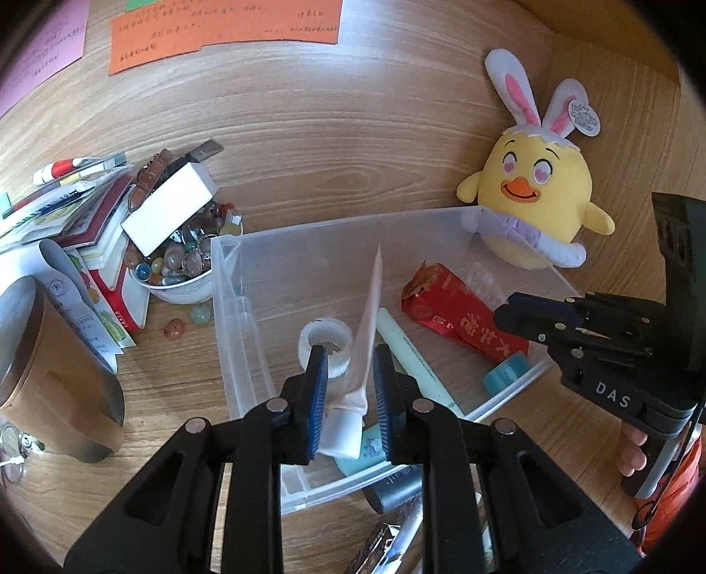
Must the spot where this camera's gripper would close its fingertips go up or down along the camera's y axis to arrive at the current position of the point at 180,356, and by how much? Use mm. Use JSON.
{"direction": "down", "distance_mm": 21}

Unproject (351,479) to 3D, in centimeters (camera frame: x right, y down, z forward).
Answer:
(-0.1, 6.9, 7.9)

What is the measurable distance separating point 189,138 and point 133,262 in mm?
119

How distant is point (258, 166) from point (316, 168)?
0.195 ft

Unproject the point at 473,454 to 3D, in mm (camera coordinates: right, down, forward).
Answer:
(35, 50, 63)

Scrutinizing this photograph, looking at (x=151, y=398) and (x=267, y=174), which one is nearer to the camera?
(x=151, y=398)

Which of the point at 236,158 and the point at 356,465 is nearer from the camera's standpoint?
the point at 356,465

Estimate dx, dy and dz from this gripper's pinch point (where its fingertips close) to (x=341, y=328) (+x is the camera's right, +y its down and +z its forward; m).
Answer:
(-0.007, -0.006, 0.051)

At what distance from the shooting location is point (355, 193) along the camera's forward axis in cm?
29.5

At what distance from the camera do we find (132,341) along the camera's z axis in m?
0.17

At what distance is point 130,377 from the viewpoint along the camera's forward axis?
154 mm

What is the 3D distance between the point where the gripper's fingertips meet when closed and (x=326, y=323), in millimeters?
55

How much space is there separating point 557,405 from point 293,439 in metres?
0.23

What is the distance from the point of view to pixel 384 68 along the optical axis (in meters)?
0.20

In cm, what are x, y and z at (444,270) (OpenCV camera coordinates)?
(8.3, -1.4, 23.6)

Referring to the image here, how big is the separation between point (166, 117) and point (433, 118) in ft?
0.91

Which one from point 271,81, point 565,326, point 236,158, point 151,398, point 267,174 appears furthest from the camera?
point 267,174

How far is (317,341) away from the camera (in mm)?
179

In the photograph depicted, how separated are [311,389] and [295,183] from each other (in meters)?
0.23

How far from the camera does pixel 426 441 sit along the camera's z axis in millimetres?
66

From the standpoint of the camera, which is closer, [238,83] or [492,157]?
[238,83]

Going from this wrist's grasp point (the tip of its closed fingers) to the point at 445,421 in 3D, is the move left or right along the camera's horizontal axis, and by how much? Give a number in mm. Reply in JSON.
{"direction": "right", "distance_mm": 27}

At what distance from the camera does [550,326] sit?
0.13 m

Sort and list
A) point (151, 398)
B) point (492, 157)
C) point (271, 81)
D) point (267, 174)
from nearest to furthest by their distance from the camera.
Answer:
point (151, 398) → point (271, 81) → point (267, 174) → point (492, 157)

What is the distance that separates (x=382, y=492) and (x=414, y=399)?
7.6cm

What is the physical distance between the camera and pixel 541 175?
221mm

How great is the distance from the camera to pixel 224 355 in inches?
4.17
